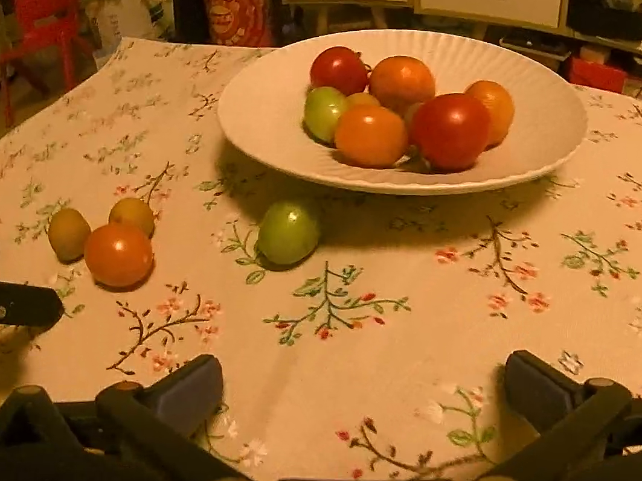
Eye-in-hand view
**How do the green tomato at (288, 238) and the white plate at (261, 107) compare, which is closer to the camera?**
green tomato

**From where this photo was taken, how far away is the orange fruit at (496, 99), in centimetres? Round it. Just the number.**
22

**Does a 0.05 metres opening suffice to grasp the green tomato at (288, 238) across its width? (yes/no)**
Yes.

